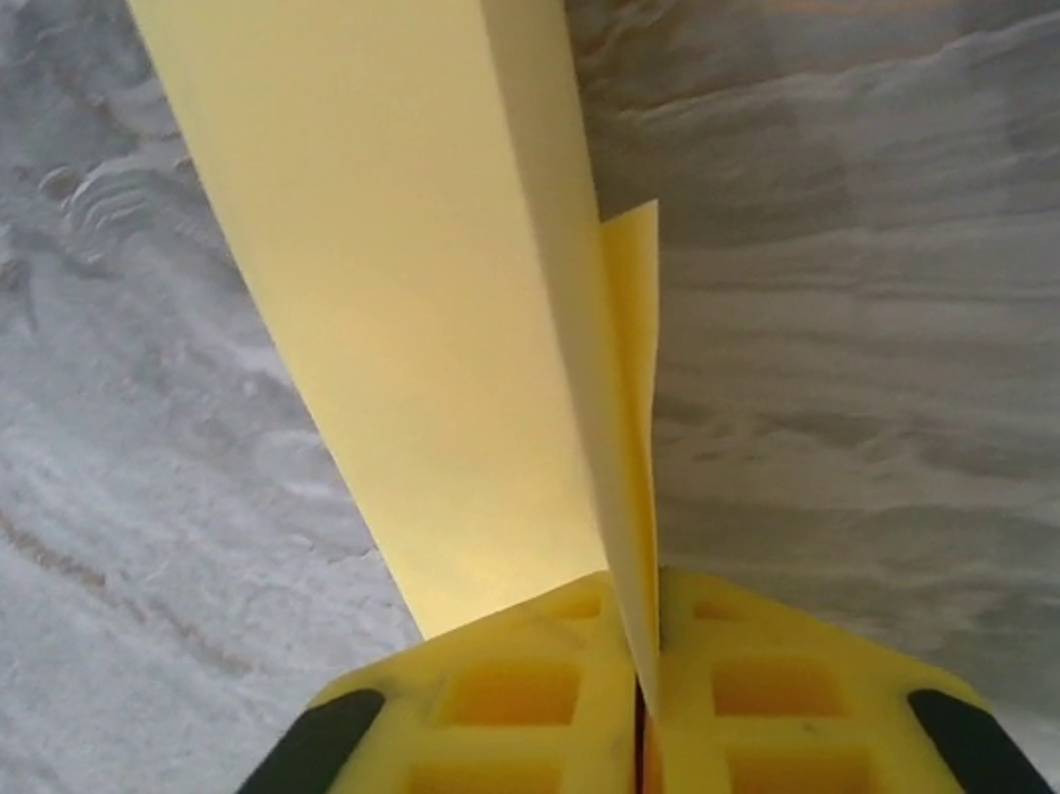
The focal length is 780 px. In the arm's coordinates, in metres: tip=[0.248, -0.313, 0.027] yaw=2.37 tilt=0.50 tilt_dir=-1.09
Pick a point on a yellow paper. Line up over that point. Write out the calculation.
Yellow paper: pixel (350, 10)
Spot straight below the gripper: (683, 565)
Offset right in the image: about -0.041 m
Offset up in the image: about 0.069 m
Image right, in the arm's axes = (cos(yaw), sin(yaw)) = (cos(2.37), sin(2.37)) = (-0.717, 0.697)
Image up, in the arm's axes = (-sin(yaw), cos(yaw)) = (-0.697, -0.717)
Move = offset right * image right + offset up * image up = -0.041 * (-0.717, 0.697) + 0.069 * (-0.697, -0.717) = (-0.019, -0.078) m
New position = tip + move = (0.248, -0.313) + (-0.019, -0.078) = (0.229, -0.391) m
Length of the move = sqrt((-0.019)^2 + (-0.078)^2) = 0.080 m
Lined up before the move (within 0.02 m)? 0.080 >= 0.02, so no
